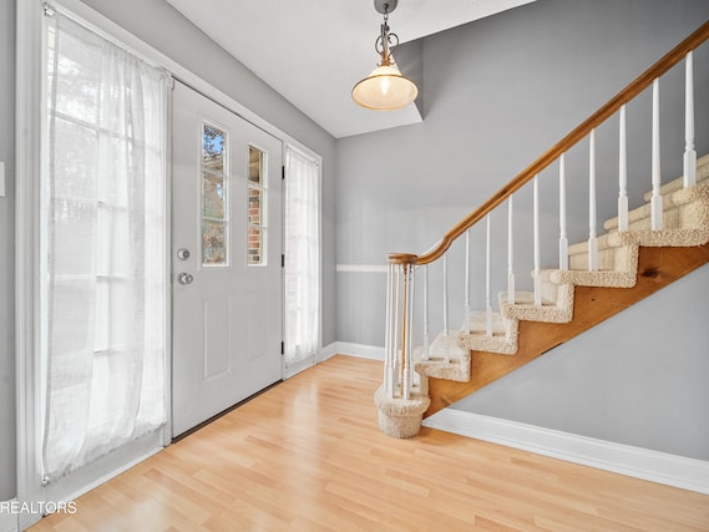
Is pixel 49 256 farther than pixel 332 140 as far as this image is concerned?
No

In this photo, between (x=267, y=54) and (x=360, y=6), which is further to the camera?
(x=267, y=54)

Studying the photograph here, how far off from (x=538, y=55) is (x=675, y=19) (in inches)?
35.4

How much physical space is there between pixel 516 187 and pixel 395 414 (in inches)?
59.8

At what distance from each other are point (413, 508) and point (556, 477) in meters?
0.78

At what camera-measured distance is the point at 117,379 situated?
1.50 metres

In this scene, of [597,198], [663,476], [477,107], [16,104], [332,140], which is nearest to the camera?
[16,104]

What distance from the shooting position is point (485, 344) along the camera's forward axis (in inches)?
68.4

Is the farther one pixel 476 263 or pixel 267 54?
pixel 476 263

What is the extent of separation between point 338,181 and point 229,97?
156cm

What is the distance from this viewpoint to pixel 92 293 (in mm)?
1393

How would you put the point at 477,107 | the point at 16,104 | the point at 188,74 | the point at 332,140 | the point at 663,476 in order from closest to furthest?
the point at 16,104
the point at 663,476
the point at 188,74
the point at 477,107
the point at 332,140

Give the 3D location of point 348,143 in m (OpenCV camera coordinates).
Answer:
(-0.06, -1.41, 3.42)

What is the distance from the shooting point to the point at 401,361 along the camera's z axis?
1.88m

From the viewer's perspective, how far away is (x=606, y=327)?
154 centimetres

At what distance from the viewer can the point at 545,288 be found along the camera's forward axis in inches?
86.7

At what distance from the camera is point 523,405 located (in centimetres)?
170

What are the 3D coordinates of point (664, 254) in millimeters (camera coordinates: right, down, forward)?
(1548, -55, 1420)

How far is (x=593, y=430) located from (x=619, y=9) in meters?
3.14

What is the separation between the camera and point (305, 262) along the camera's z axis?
117 inches

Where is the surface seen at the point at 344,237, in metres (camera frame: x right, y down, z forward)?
(-0.11, -0.34, 3.47)

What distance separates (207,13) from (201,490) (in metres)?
2.58

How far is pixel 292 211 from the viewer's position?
9.17ft
